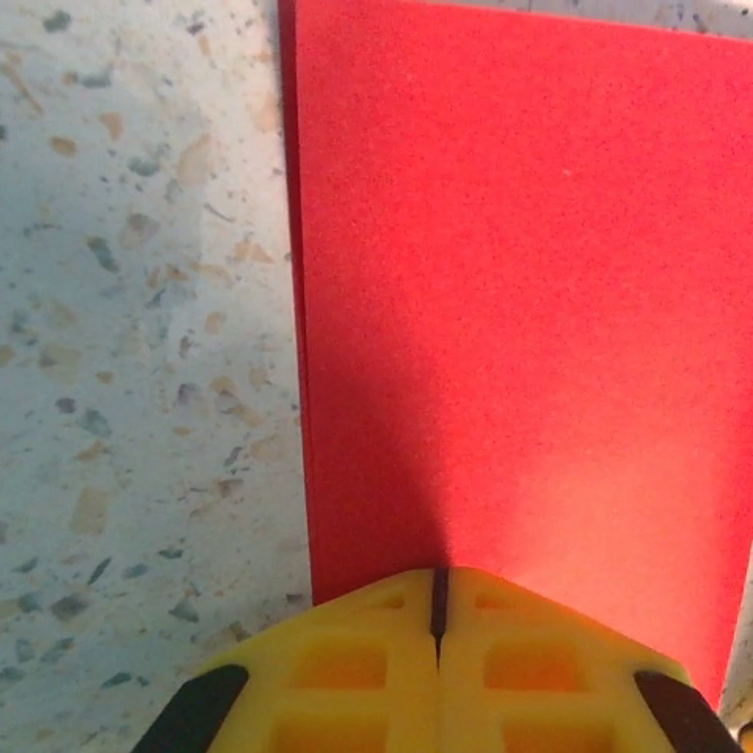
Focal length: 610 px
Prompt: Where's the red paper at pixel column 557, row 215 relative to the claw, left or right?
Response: Right

